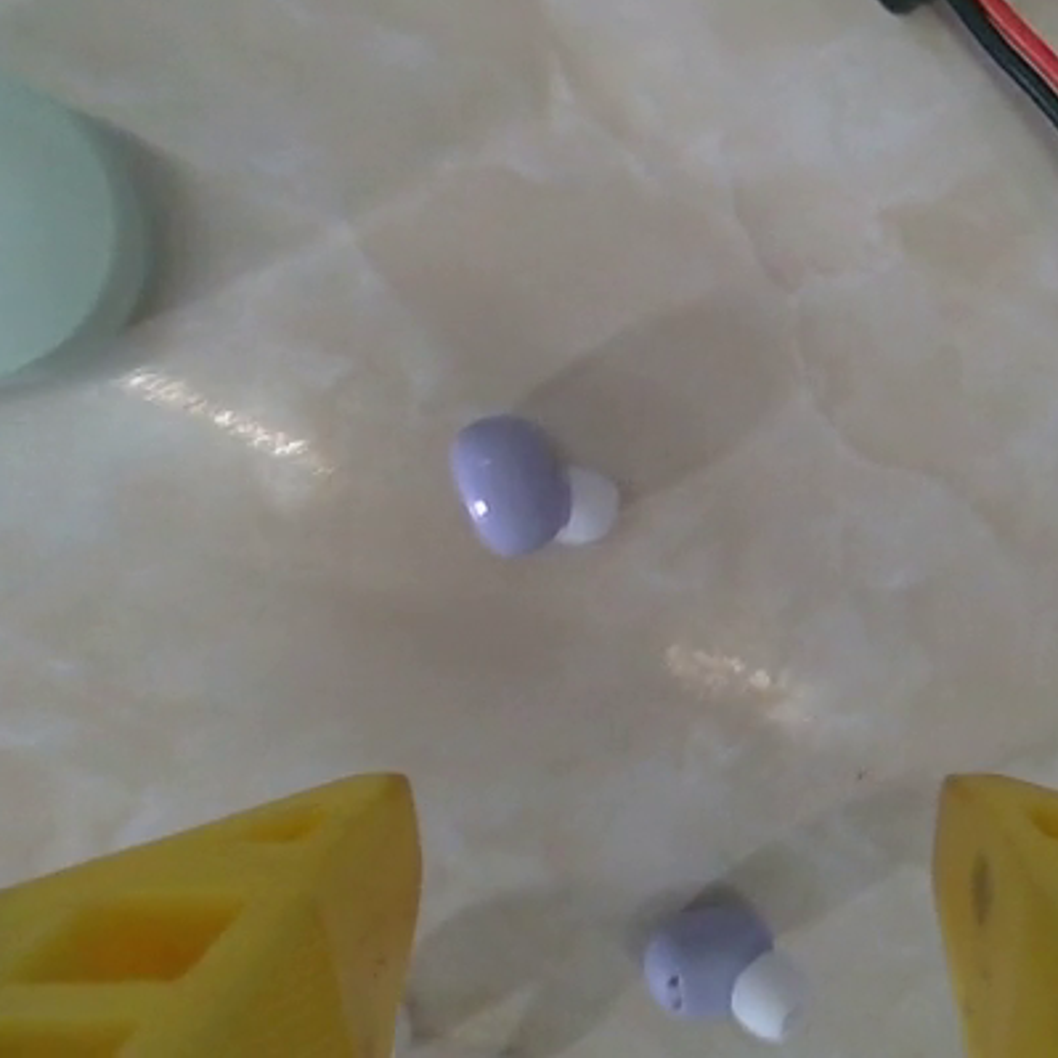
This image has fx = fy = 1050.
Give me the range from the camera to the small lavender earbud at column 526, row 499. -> 15.5 centimetres
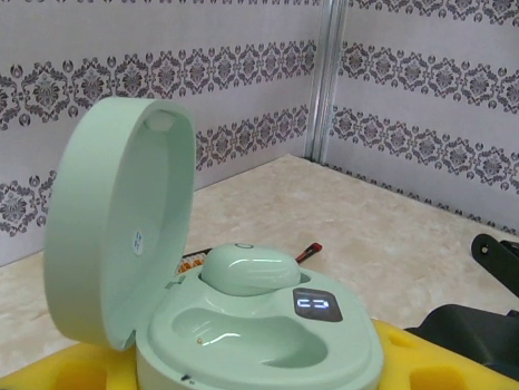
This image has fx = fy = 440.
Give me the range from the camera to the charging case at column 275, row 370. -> 5.8 centimetres
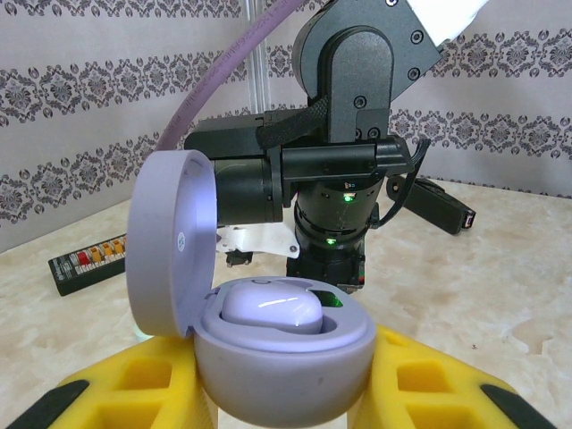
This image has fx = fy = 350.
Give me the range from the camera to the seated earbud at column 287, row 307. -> 6.9 centimetres
